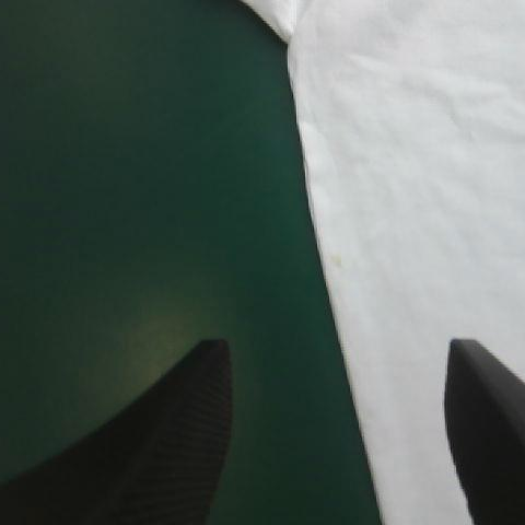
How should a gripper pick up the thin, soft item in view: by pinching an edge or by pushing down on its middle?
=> By pinching an edge
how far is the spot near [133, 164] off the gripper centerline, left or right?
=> Left 96 millimetres
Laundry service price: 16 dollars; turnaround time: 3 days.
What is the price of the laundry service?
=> 16 dollars
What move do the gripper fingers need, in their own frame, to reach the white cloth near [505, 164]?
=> Right 73 millimetres; up 17 millimetres; forward 131 millimetres
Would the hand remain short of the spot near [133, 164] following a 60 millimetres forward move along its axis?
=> Yep
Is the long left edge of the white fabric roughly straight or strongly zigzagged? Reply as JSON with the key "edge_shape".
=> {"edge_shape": "roughly straight"}
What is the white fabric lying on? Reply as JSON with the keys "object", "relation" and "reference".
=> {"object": "white fabric", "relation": "on", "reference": "dark green surface"}
